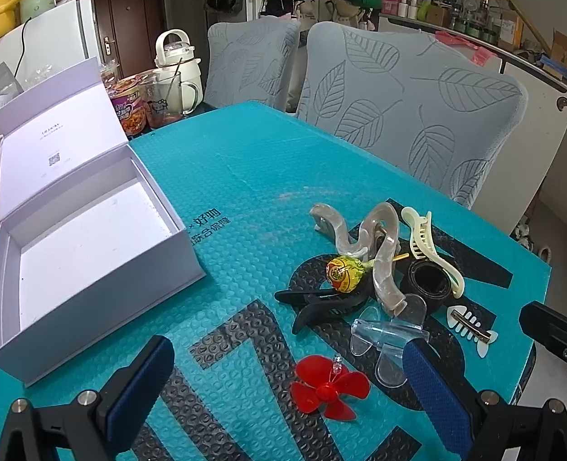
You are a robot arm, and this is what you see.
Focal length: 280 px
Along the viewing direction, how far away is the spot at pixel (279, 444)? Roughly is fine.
Depth: 6 inches.
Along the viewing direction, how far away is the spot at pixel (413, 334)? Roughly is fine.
Depth: 7 inches.
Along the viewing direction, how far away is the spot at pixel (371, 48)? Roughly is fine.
Depth: 18 inches.
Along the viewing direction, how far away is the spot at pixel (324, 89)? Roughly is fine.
Depth: 20 inches.
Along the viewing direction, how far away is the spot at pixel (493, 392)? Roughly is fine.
Depth: 2 inches.
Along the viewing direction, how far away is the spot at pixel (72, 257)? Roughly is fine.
Depth: 10 inches.
